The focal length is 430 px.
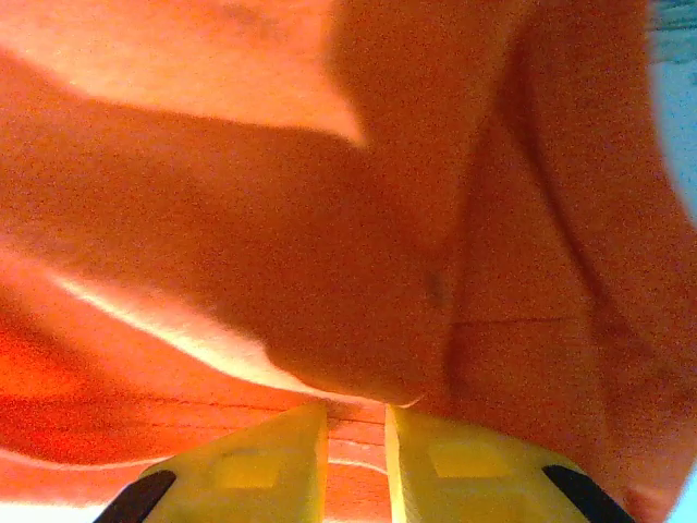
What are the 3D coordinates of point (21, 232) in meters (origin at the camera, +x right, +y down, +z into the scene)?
(-0.060, -0.005, 0.077)

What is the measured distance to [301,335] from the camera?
0.251 feet

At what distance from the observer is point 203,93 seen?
0.06 m

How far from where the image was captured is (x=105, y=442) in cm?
9.9

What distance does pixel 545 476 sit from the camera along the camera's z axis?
0.199 feet

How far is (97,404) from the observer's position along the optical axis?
9.6 cm

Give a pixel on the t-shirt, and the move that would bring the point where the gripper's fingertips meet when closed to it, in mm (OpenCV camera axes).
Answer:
[273, 218], offset (-14, -43, -22)

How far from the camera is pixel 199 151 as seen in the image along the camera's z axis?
6.9cm

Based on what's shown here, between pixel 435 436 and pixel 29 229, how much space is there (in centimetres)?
8.1

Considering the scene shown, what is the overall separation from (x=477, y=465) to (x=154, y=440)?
7.2 centimetres

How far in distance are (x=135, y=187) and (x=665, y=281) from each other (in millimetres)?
90

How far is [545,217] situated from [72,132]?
0.08m

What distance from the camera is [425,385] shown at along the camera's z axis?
8.0 centimetres

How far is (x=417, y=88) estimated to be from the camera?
61 millimetres

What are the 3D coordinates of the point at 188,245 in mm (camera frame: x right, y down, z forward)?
(-28, -3, 73)
